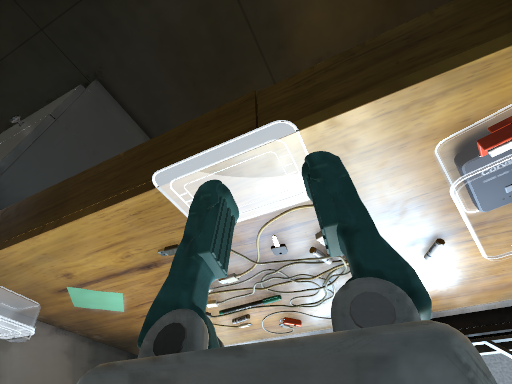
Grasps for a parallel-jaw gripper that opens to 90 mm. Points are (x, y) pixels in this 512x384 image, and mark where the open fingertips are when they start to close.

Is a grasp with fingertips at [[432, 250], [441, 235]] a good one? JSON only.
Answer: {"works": false, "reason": "finger_hits_object"}

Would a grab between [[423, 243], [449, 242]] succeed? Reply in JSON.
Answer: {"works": true}

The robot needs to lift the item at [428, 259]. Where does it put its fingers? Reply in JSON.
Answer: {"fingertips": [[419, 262], [449, 231]]}

